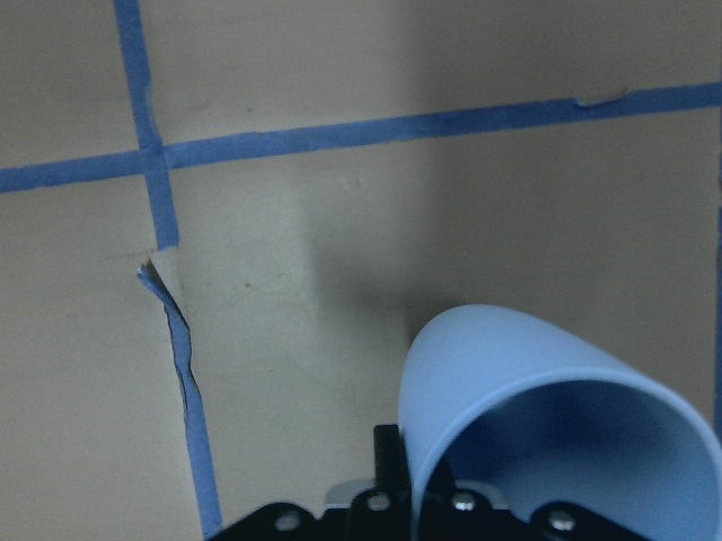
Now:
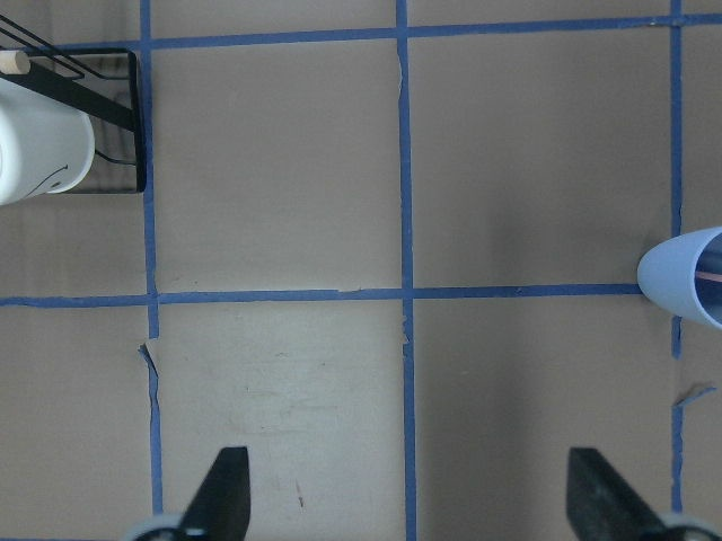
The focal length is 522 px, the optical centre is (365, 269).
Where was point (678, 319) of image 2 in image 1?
out of view
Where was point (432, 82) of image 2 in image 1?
out of view
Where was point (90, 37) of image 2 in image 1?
out of view
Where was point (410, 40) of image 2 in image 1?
out of view
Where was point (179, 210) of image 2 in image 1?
out of view
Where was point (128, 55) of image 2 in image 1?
out of view
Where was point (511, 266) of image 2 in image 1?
out of view
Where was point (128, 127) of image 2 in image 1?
out of view
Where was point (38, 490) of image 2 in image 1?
out of view
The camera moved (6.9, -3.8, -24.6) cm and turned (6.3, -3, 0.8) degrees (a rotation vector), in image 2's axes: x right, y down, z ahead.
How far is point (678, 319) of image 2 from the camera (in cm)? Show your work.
In image 1: out of view, so can't triangulate
Depth ≈ 46.9 cm
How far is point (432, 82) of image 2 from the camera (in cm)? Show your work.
In image 1: out of view, so can't triangulate
Depth ≈ 47.5 cm
